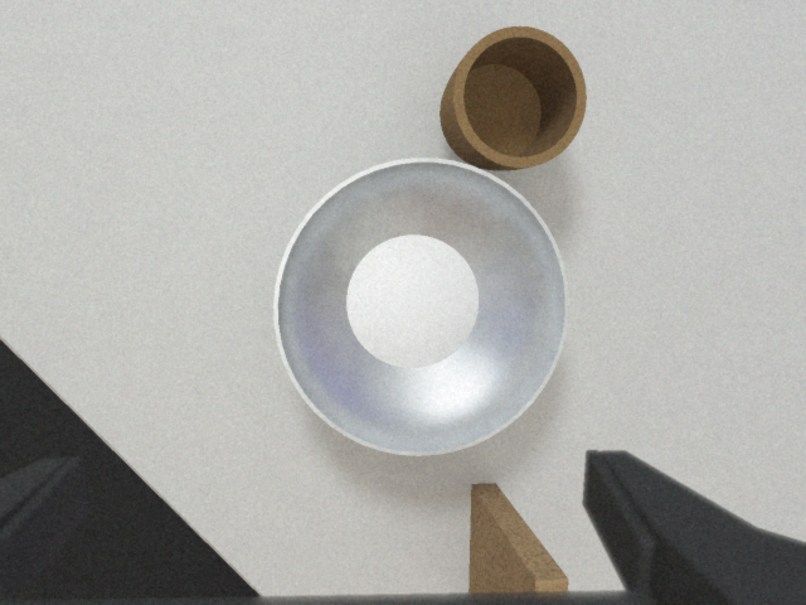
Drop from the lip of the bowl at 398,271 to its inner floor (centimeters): 3.6 cm
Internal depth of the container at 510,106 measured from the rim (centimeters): 4.1 cm
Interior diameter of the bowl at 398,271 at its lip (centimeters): 13.5 cm
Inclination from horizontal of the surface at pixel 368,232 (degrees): 25 degrees
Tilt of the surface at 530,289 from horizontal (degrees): 42 degrees
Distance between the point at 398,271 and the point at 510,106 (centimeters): 10.2 cm
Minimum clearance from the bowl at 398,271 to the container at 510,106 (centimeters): 0.4 cm
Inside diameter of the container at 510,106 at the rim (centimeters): 5.3 cm
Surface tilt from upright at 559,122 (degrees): 2 degrees
